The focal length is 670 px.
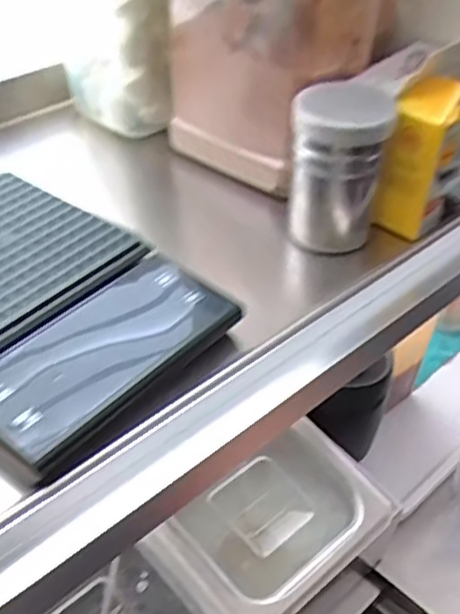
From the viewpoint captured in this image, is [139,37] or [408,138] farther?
[139,37]

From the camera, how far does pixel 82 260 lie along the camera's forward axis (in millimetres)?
339

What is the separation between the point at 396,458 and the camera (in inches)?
29.03

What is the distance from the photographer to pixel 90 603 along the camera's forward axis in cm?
48.3

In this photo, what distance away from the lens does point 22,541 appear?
27.9 cm

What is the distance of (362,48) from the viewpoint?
0.416 meters

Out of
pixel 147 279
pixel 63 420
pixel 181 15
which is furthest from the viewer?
pixel 181 15

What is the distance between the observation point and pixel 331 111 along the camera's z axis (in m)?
0.359

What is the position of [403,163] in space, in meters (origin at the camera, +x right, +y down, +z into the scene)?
(0.095, -0.076, 0.389)

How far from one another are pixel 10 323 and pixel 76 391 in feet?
0.163

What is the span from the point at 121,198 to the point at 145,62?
0.100 meters

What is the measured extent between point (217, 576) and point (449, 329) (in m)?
0.518

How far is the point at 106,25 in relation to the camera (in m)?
0.475

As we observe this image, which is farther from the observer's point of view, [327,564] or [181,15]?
[327,564]

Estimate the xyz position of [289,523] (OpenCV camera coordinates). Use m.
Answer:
(0.050, 0.184, 0.547)

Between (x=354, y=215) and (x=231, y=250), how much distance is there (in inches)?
4.53

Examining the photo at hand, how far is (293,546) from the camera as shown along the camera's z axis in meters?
0.543

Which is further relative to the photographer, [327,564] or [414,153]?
[327,564]

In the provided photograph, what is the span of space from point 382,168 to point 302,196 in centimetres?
4.7

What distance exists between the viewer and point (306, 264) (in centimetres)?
40.5

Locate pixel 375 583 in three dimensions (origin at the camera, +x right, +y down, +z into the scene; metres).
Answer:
(0.143, 0.270, 0.623)

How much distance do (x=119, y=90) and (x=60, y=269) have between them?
0.190 meters

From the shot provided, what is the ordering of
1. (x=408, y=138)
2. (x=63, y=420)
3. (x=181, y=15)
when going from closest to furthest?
(x=63, y=420) → (x=408, y=138) → (x=181, y=15)
